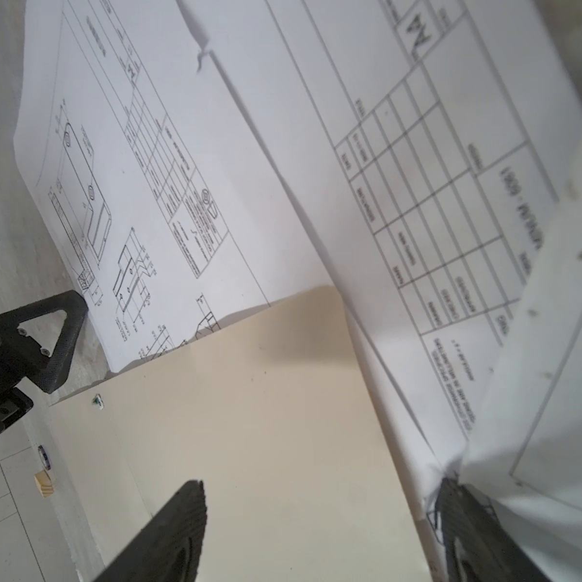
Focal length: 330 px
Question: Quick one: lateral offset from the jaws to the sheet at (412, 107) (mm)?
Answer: Just about 22mm right.

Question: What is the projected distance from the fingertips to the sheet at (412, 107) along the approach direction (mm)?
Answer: Still 24mm.

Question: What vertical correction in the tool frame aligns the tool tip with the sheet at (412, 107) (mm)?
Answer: Should be 93mm up.

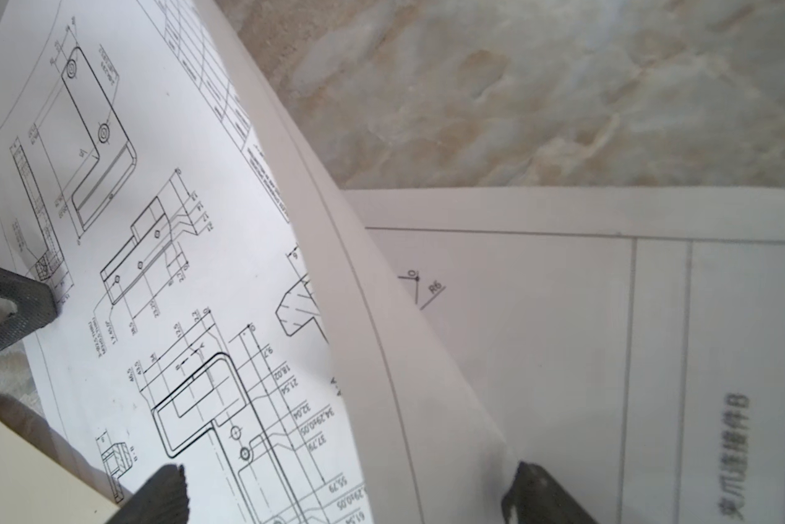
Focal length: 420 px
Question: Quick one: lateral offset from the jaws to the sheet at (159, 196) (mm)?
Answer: Just about 68mm left.

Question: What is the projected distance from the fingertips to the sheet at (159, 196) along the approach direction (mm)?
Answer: Still 85mm.

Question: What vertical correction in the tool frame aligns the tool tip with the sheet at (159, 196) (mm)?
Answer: Should be 34mm up.

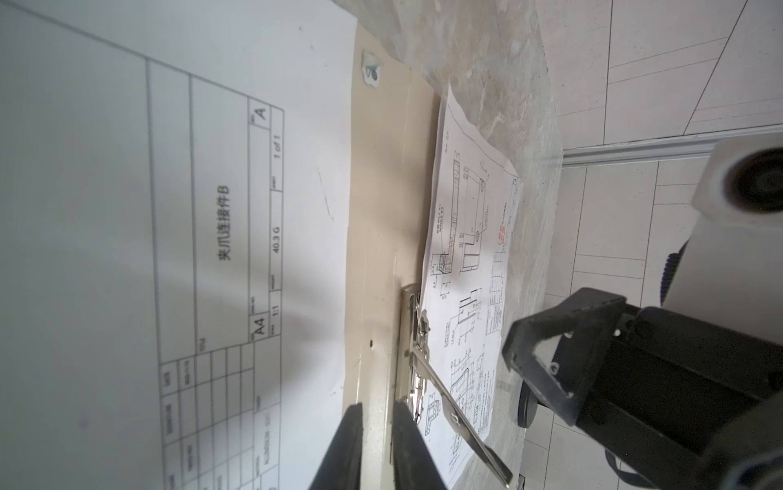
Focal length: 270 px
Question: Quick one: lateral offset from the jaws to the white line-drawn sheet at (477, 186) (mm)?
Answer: Just about 85mm right.

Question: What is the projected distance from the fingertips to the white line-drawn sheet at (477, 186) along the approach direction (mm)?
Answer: Still 168mm.

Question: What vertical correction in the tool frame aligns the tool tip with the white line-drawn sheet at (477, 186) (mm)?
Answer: Should be 37mm up.

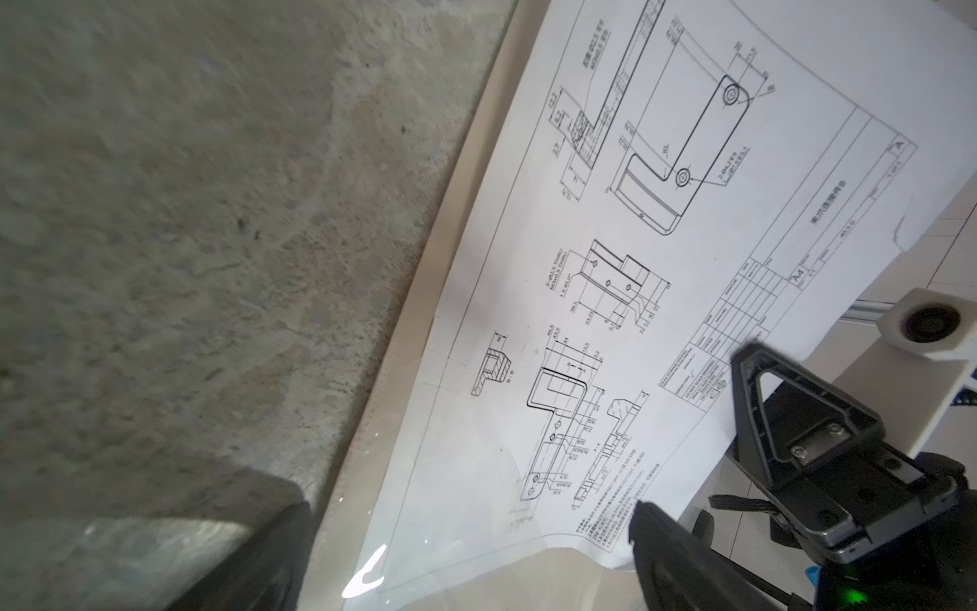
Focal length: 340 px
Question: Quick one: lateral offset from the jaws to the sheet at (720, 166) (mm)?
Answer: Just about 111mm right.

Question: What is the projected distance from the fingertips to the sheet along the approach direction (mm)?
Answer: Still 100mm.

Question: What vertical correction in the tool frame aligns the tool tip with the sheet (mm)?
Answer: Should be 78mm up.

